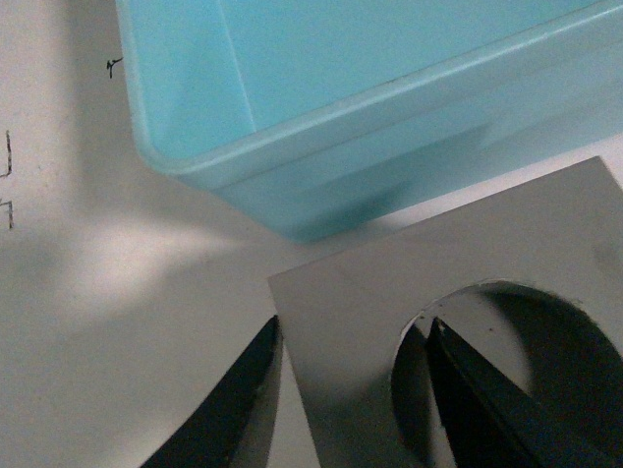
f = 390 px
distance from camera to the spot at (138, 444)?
Roughly 18.0 cm.
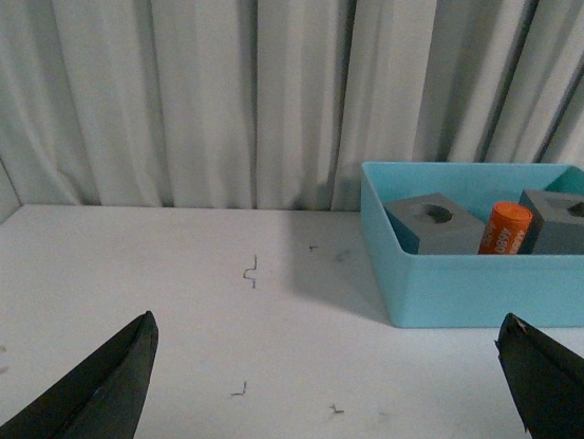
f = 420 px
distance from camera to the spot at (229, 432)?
Roughly 35.5 cm.
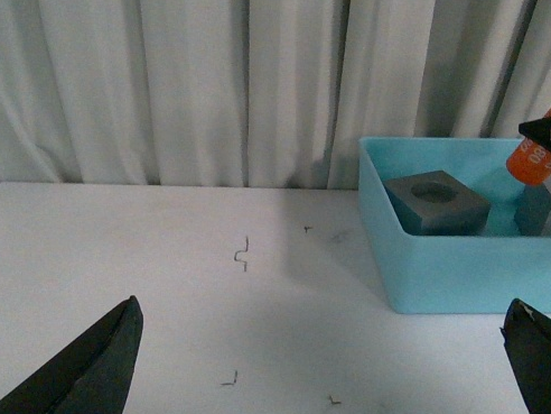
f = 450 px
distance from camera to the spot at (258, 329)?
Roughly 44.7 cm.
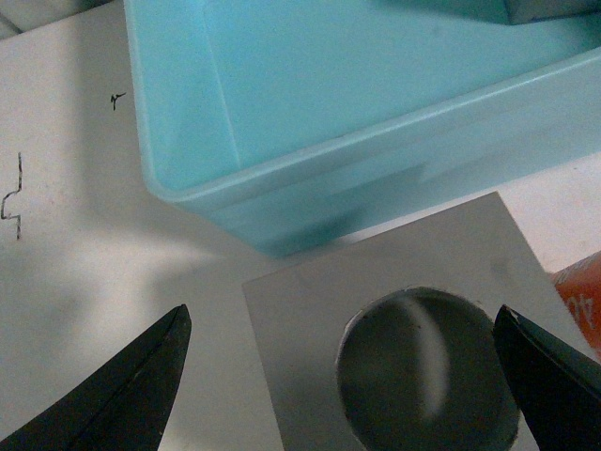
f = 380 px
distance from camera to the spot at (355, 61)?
Roughly 24.7 cm.
